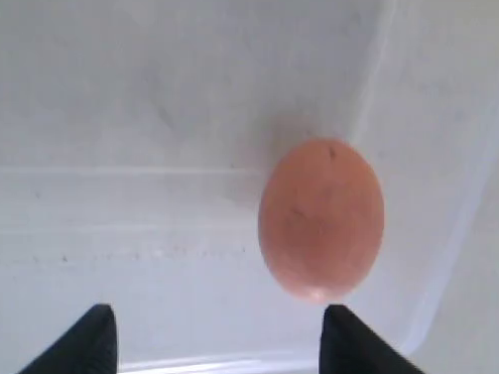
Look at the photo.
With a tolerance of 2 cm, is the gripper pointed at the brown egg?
nope
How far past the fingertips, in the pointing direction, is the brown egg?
Estimated 4.4 cm.
